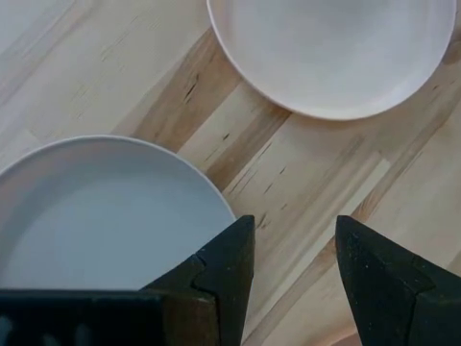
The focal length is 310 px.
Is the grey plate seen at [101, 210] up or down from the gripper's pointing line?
Down
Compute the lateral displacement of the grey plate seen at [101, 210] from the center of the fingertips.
Left: 5.2 in
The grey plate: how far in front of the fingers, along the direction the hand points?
4.0 in
